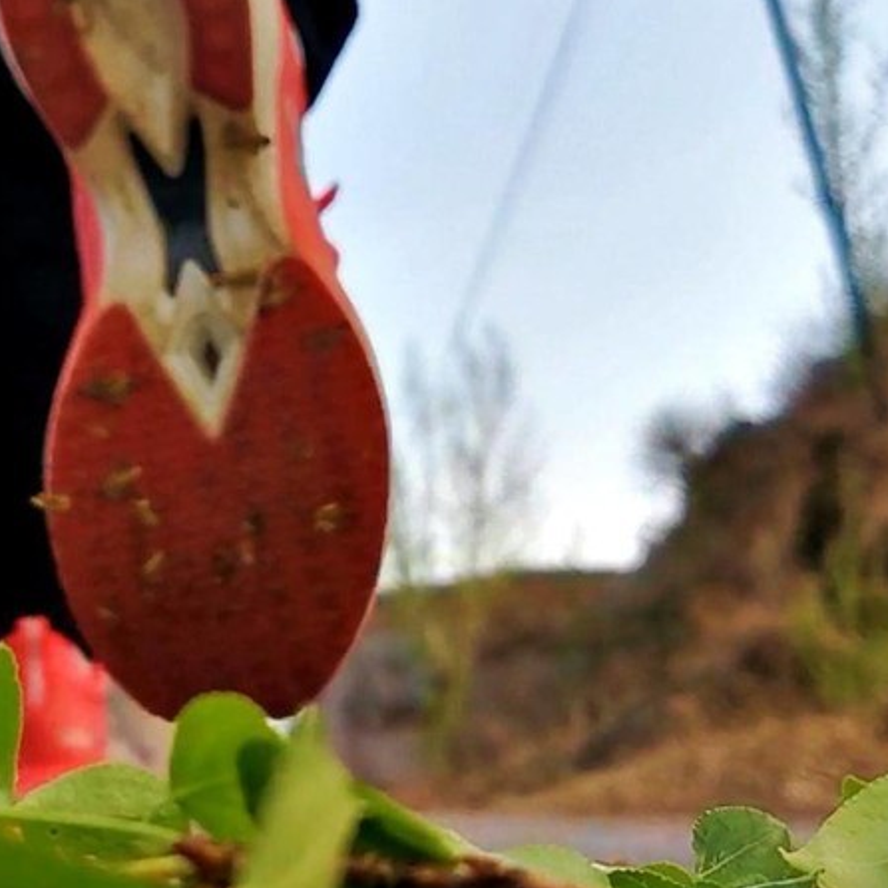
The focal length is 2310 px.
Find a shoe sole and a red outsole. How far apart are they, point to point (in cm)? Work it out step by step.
Shoe sole: pixel (186, 277), depth ~ 75.5 cm
Red outsole: pixel (223, 502), depth ~ 73.4 cm
Difference in the image plane ~ 7.3 cm
Depth difference = 75.5 - 73.4 = 2.1 cm
Straight-line distance = sqrt(difference in the image plane**2 + depth difference**2) = sqrt(7.3**2 + 2.1**2) = 7.6 cm
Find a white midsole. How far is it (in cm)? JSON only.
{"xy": [164, 114], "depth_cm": 77.4}
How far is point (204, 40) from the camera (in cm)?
75.3
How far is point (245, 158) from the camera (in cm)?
75.7
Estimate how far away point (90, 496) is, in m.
0.743
